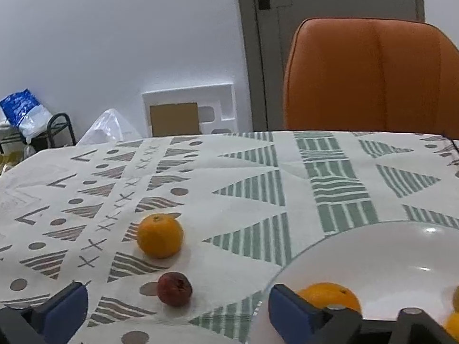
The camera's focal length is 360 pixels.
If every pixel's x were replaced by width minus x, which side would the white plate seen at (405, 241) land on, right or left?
Left.
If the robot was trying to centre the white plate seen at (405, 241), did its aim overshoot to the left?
Yes.
